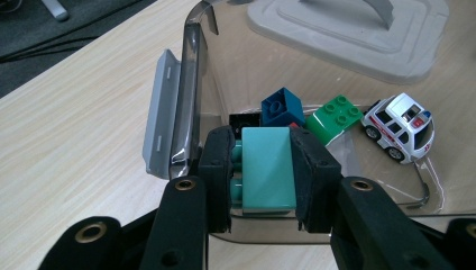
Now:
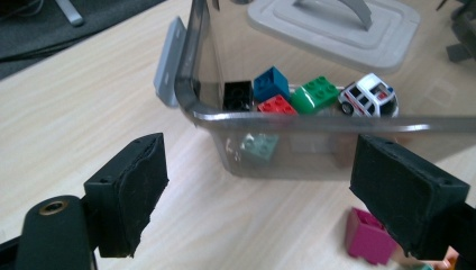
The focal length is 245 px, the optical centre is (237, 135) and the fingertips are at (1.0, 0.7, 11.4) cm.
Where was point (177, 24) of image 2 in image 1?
[168, 59]
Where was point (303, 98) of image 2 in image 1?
[321, 125]
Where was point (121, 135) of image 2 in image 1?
[114, 178]
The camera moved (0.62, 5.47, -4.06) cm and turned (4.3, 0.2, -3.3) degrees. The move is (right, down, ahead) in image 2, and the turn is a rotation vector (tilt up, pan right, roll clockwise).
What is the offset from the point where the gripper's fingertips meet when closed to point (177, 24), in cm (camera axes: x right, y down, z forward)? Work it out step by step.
Same point in image 1: (168, 59)
Lens distortion: small
With the camera's turn undone = (168, 59) rotated by (-4.3, -0.2, 3.3) degrees = (172, 75)
Shift in y = 75 - 24 = 51 px
Pixels from centre = 75 - 135 = -60 px
Depth = (focal length × move down - pixels from centre × move ahead) / shift = (245 × 5.47 - (-60) × (-4.06)) / 51 = (1340.15 - 243.6) / 51 = 1096.55 / 51 = 21.5 cm
Right of the camera = (x - centre x) × depth / focal length = (177 - 237) × 21.5 / 245 = -5.3 cm
Down from the camera = (y - centre y) × depth / focal length = (24 - 135) × 21.5 / 245 = -9.7 cm
From the fingertips = (right, down, depth) - fingertips = (-5.3, -9.7, 21.5) - (1.0, 0.7, 11.4) = (-6.3, -10.4, 10.1) cm
Between the fingers? no
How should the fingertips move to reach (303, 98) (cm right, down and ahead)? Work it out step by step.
Same point in image 1: (321, 125)
Lens distortion: small
With the camera's turn undone = (321, 125) rotated by (-4.3, -0.2, 3.3) degrees = (320, 148)
Shift in y = 148 - 98 = 50 px
Pixels from centre = 148 - 135 = 13 px
Depth = (focal length × move down - pixels from centre × move ahead) / shift = (245 × 5.47 - 13 × (-4.06)) / 50 = (1340.15 - (-52.78)) / 50 = 1392.93 / 50 = 27.9 cm
Right of the camera = (x - centre x) × depth / focal length = (303 - 237) × 27.9 / 245 = 7.5 cm
Down from the camera = (y - centre y) × depth / focal length = (98 - 135) × 27.9 / 245 = -4.2 cm
From the fingertips = (right, down, depth) - fingertips = (7.5, -4.2, 27.9) - (1.0, 0.7, 11.4) = (6.5, -4.9, 16.5) cm
Between the fingers? no
